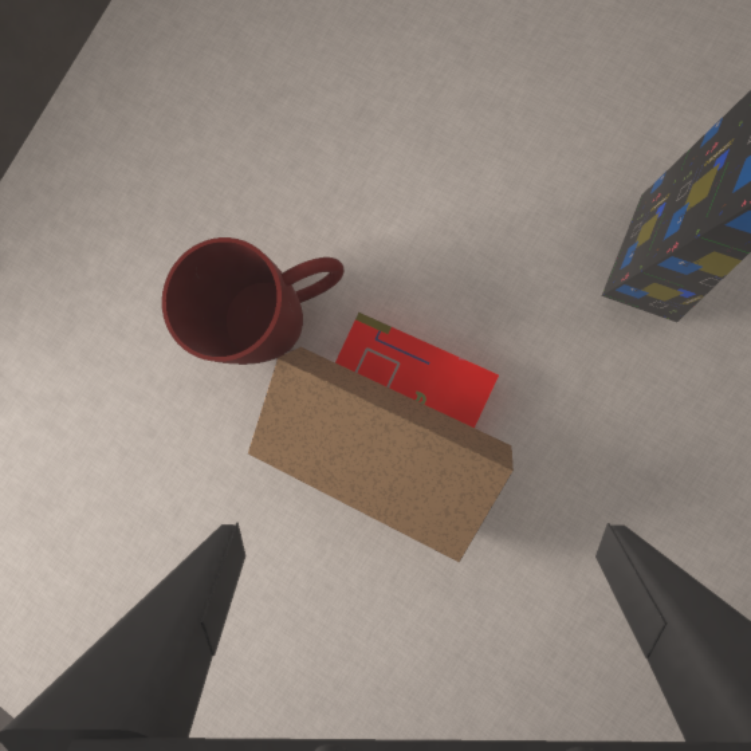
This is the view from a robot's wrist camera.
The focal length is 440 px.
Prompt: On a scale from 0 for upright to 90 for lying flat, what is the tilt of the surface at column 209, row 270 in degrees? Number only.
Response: 3

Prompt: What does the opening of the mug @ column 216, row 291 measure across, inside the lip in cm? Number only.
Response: 7.7

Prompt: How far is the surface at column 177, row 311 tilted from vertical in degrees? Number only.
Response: 1

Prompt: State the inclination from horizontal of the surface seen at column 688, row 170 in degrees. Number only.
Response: 90

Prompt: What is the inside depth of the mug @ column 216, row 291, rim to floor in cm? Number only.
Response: 7.5

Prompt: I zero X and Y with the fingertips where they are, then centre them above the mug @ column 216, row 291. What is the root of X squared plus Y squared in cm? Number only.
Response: 16.7

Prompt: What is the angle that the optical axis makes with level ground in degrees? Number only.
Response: 83

